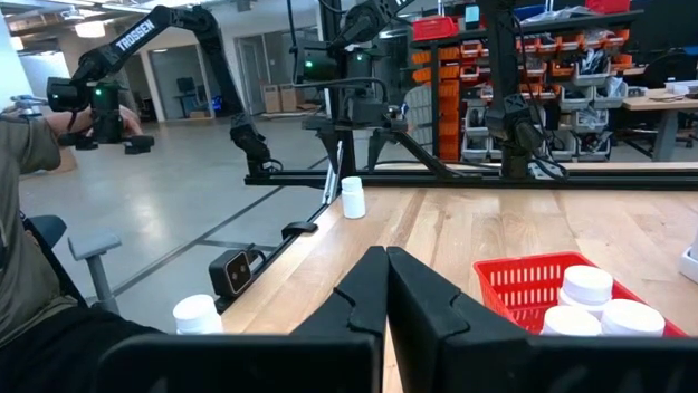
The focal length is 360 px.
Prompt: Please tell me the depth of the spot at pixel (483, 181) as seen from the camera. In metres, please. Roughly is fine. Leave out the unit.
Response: 0.7

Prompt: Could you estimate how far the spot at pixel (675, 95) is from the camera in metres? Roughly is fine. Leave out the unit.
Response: 2.5

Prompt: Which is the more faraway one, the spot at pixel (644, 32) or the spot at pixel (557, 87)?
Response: spot at pixel (644, 32)

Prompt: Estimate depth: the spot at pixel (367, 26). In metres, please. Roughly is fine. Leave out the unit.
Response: 0.6

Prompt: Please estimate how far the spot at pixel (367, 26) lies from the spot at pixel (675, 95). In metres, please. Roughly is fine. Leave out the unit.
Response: 3.0

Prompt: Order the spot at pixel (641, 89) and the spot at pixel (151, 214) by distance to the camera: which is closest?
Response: spot at pixel (641, 89)

